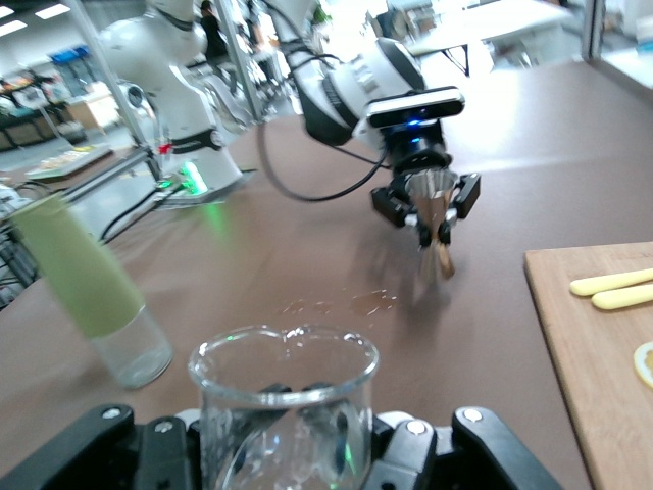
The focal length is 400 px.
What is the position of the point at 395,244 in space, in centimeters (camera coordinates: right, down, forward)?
(10.0, -0.3, 59.6)

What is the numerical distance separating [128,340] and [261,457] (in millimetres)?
413

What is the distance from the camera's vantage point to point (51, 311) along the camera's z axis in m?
0.678

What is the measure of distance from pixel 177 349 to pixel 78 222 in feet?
0.661

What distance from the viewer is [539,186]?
63.9cm

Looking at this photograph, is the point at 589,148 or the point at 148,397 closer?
the point at 148,397

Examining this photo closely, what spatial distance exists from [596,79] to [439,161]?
36.34 inches

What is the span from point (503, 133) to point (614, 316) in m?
0.606

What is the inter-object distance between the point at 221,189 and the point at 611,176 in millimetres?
815

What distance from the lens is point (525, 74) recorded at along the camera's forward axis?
1.250 m

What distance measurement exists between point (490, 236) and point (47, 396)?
0.620 m

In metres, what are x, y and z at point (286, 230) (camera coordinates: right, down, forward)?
(-0.078, -0.030, 0.723)

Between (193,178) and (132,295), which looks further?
(193,178)

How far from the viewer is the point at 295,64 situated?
57.3 centimetres

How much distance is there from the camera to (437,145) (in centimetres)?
41.2

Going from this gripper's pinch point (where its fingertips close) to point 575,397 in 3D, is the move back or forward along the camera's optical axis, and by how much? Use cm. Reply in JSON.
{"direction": "forward", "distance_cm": 14.7}

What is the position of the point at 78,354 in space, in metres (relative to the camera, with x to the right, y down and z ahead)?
(-0.355, 0.153, 0.554)

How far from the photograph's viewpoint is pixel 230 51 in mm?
1486

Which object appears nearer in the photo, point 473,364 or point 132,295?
point 473,364

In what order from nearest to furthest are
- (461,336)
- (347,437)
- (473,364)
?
1. (347,437)
2. (473,364)
3. (461,336)

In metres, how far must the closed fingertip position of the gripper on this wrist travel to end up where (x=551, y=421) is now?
0.260

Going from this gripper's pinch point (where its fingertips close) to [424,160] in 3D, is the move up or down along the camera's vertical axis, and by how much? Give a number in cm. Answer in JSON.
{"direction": "up", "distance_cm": 14.9}

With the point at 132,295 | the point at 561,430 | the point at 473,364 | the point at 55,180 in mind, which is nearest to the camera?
the point at 561,430

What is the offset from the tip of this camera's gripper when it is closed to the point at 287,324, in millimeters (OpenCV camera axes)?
(-42, 38, 338)

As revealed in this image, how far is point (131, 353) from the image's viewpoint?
453 millimetres

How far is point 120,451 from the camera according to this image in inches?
3.89

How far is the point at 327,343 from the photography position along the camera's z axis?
173 millimetres
